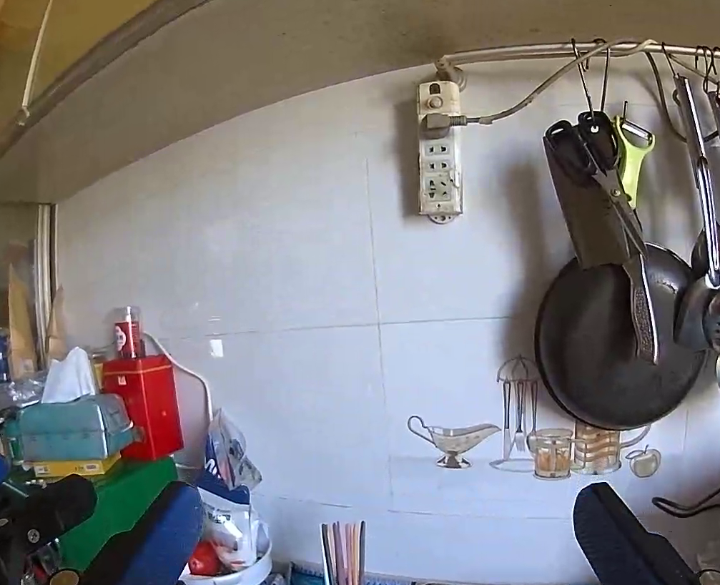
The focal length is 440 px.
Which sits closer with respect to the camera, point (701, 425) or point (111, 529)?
point (701, 425)

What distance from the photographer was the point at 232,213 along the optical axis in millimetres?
746

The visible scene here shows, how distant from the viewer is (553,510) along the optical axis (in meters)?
0.541

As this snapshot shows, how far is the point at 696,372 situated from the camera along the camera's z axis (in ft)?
1.412

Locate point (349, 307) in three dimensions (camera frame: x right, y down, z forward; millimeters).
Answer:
(-15, 22, 663)

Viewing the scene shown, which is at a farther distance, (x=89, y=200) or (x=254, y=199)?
(x=89, y=200)

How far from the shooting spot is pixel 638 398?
0.452 meters

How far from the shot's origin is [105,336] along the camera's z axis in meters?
0.894

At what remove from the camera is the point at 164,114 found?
0.673m

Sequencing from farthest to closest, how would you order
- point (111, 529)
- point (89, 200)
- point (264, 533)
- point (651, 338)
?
point (89, 200) → point (264, 533) → point (111, 529) → point (651, 338)

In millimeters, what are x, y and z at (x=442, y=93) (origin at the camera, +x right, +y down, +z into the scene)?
(108, -281, 564)

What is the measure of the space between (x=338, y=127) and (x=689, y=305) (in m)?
0.556

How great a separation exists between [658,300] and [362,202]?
43.0 cm

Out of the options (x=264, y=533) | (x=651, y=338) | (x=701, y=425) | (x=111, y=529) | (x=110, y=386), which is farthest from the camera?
(x=110, y=386)

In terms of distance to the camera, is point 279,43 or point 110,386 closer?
point 279,43

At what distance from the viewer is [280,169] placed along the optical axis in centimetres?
71.0

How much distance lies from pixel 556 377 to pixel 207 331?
0.586 metres

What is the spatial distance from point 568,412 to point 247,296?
1.746 ft

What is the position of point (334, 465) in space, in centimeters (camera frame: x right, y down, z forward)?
(-4.4, 27.8, 67.5)

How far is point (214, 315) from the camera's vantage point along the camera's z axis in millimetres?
763

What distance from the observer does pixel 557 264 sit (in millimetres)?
550

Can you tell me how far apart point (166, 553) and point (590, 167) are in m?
0.509

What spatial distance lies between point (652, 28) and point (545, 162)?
261 mm
